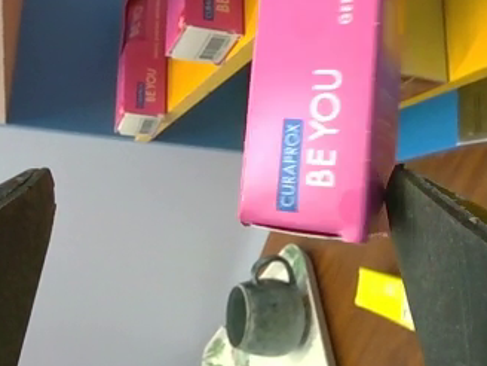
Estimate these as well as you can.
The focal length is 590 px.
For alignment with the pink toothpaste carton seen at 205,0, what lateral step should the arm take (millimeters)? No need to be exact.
8 millimeters left

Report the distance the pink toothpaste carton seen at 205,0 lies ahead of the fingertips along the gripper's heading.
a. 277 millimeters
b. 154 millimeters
b. 154 millimeters

